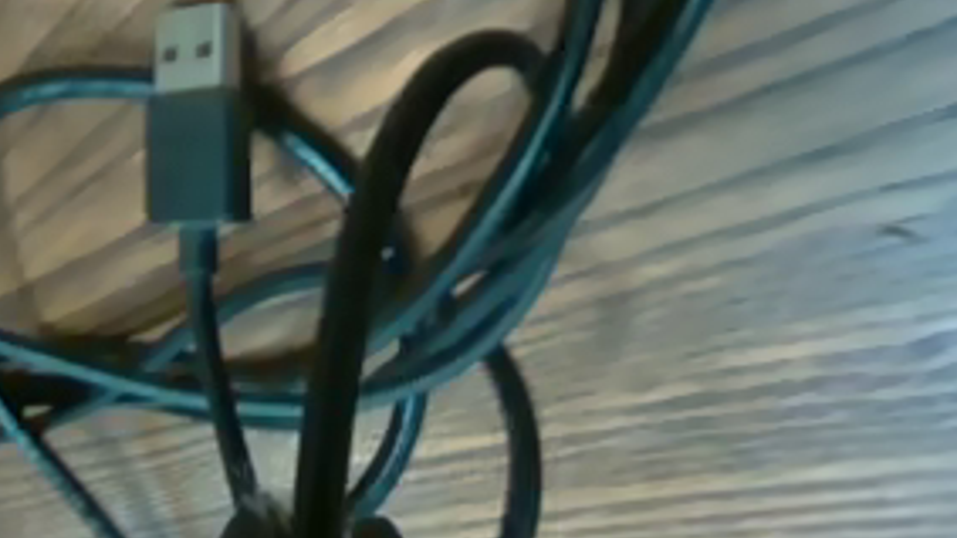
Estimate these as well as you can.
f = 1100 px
Query: Along its longest axis, how long is the USB plug at (204, 113)? Tell me briefly.
Result: Measured along its longest side, the USB plug at (204, 113) is about 1.2in.
Query: Depth estimate for the USB plug at (204, 113), please. Tell me briefly.
Result: The camera sees the USB plug at (204, 113) at a depth of 5.9in.
